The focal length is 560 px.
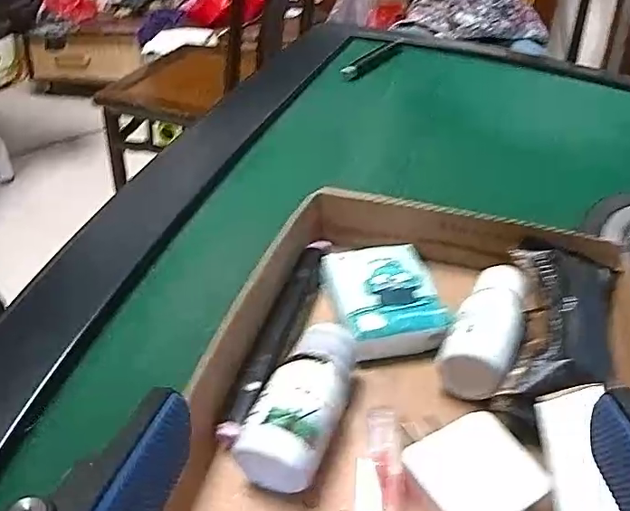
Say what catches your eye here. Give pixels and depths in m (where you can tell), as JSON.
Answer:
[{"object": "red-and-clear toothbrush pack", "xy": [381, 489]}, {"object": "white charger", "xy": [474, 482], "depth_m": 0.204}, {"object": "tissue pack", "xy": [384, 300], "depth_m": 0.293}, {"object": "black pouch", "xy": [565, 317], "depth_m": 0.262}, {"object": "green table", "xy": [484, 137], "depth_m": 0.506}]

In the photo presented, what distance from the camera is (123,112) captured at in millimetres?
1243

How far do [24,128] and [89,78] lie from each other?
0.380 metres

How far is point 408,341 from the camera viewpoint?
0.923 feet

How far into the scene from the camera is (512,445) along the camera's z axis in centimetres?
21.6

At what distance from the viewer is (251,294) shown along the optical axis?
284 millimetres

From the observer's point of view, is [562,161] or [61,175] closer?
[562,161]

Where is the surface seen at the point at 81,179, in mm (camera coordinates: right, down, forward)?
(-837, -261, 1852)

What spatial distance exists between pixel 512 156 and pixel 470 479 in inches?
13.62

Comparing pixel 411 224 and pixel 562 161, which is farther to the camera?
pixel 562 161

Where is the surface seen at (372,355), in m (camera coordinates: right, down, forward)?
(0.029, 0.052, 0.283)

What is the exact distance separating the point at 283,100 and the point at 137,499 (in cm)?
49.0

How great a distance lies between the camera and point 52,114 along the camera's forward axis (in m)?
2.292

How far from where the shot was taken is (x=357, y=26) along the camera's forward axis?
75.8 centimetres

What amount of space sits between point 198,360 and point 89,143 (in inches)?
79.73

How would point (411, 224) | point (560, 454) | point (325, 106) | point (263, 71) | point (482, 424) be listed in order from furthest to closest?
point (263, 71)
point (325, 106)
point (411, 224)
point (482, 424)
point (560, 454)

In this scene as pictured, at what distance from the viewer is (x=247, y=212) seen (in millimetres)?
403

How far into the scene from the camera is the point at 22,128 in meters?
2.187
